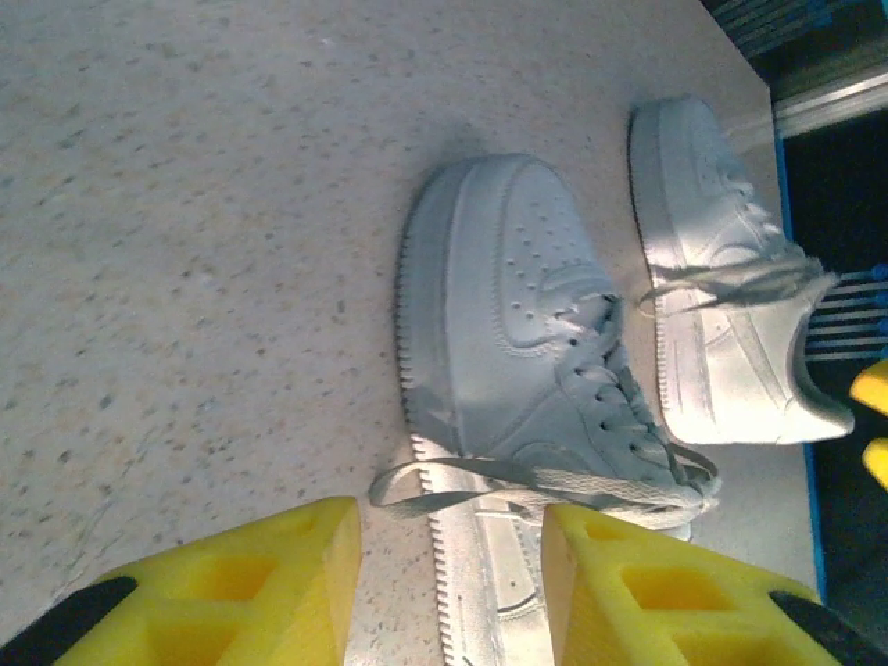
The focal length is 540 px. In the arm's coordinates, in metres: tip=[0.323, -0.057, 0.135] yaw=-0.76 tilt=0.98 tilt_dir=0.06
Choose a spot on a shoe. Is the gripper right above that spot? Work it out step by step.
Shoe: pixel (736, 297)
Spot straight below the gripper: (188, 480)
Error right in the picture ≈ 0.337 m
Error up in the picture ≈ 0.111 m
Picture right, in the arm's axes = (cos(yaw), sin(yaw)) = (cos(-0.76), sin(-0.76)) = (0.725, -0.689)
Picture up, in the arm's axes = (-sin(yaw), cos(yaw)) = (0.689, 0.725)
Move = error right * picture right + error up * picture up = 0.337 * (0.725, -0.689) + 0.111 * (0.689, 0.725) = (0.321, -0.152) m
Goal = tip + move = (0.323, -0.057) + (0.321, -0.152) = (0.644, -0.209) m
Distance to move = sqrt(0.321^2 + (-0.152)^2) = 0.355 m
Lined up (within 0.02 m)? 0.355 >= 0.02, so no
